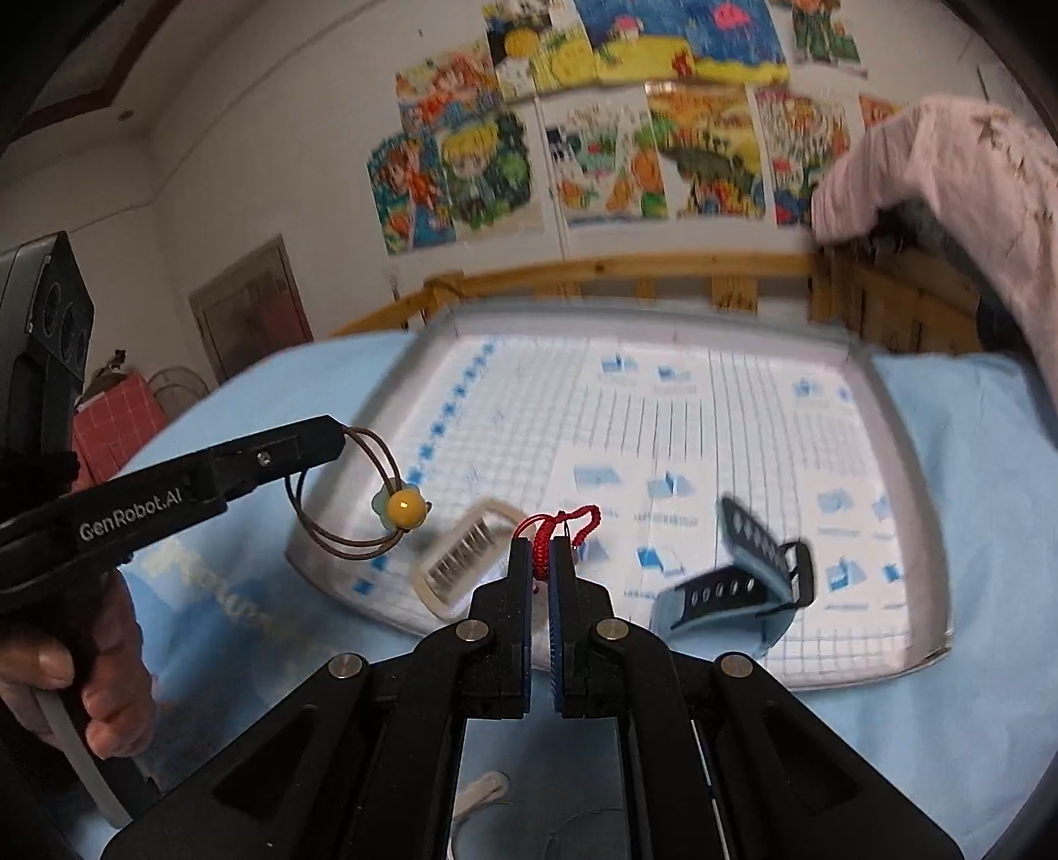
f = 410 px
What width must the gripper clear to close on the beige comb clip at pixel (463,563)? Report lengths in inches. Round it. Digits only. 1
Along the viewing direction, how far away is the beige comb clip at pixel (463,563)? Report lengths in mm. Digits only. 186
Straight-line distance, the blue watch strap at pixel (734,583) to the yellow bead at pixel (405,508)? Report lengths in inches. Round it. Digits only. 5
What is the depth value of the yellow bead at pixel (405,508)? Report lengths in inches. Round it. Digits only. 7
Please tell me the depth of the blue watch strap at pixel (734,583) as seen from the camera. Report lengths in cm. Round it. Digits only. 13
